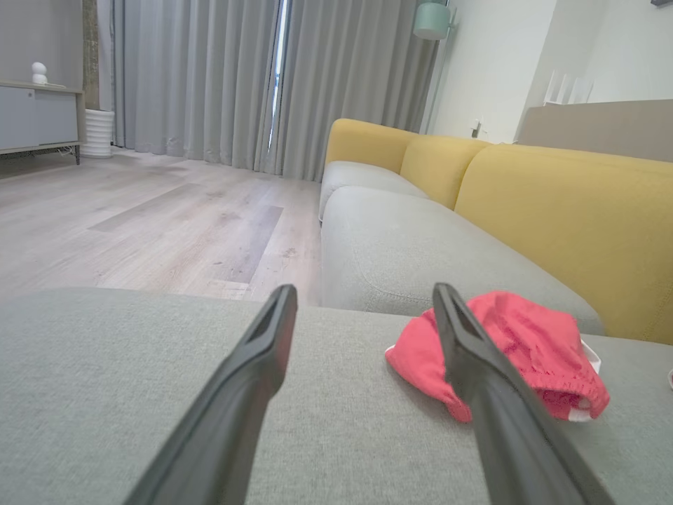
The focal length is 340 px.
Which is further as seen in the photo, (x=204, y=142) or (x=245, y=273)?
(x=204, y=142)

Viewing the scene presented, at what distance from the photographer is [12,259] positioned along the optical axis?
1136 millimetres

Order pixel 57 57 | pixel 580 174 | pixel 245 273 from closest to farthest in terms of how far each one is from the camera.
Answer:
pixel 580 174
pixel 245 273
pixel 57 57

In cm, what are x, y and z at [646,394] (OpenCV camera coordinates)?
(35.0, 16.0, 34.3)

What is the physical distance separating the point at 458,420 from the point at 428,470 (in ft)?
0.183

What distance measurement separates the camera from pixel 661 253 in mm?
626

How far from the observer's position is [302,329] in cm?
37.8

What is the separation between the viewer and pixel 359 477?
0.697 ft

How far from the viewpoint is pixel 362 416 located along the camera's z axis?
26.2cm

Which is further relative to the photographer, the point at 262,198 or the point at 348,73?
the point at 348,73

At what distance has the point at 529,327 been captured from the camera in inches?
13.01

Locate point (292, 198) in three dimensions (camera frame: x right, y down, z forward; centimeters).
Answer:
(-32.6, -40.3, 264.6)

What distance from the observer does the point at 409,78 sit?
335.8 centimetres

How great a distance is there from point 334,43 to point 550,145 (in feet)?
8.122

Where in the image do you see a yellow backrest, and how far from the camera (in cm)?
[615, 224], 74.0 cm

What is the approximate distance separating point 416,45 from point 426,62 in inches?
6.93

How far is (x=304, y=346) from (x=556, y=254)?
33.88 inches

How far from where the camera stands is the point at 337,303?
71.6cm
